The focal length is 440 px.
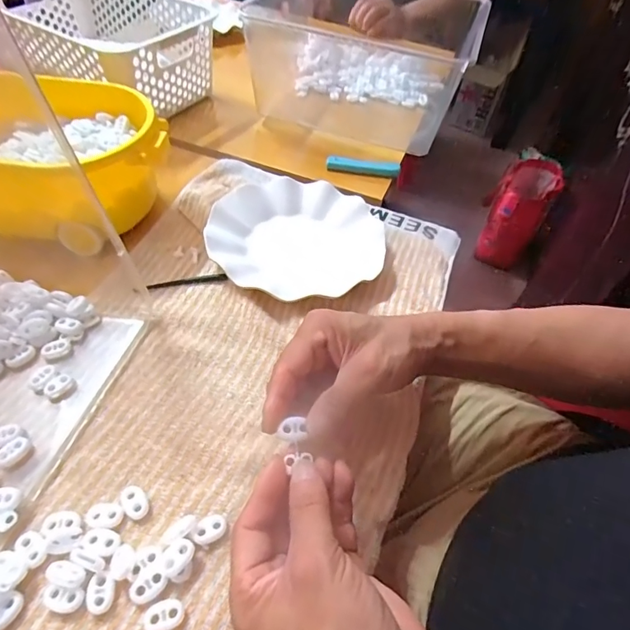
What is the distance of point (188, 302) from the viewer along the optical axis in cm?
41.9

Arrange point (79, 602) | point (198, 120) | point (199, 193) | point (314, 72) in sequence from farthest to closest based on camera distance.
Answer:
point (314, 72), point (198, 120), point (199, 193), point (79, 602)

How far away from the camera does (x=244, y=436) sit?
338mm

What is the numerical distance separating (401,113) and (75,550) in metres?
0.707

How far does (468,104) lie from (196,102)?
1.401m

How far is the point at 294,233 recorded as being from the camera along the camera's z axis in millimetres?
504

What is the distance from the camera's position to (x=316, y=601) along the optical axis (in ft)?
0.666

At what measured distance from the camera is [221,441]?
33.5cm

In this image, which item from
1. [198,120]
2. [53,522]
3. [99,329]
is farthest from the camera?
[198,120]

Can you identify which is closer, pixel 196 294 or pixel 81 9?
pixel 196 294

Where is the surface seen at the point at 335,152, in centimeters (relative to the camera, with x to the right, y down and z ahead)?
(3.0, -23.5, 64.2)

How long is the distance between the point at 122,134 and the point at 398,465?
1.384 ft

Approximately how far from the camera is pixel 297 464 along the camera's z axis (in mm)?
266

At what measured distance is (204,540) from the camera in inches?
11.26

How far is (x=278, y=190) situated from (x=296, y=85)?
32.0cm

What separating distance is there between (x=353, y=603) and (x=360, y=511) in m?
0.107

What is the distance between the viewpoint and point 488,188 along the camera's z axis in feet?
4.833

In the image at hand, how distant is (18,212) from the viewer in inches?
15.99

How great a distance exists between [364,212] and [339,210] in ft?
0.095

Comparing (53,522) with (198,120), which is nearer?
(53,522)

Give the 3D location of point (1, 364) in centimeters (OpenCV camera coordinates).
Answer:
(-25.0, 4.0, 35.4)

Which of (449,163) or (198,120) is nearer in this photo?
(198,120)

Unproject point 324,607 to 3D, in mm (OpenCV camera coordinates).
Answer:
(4, 132, 200)
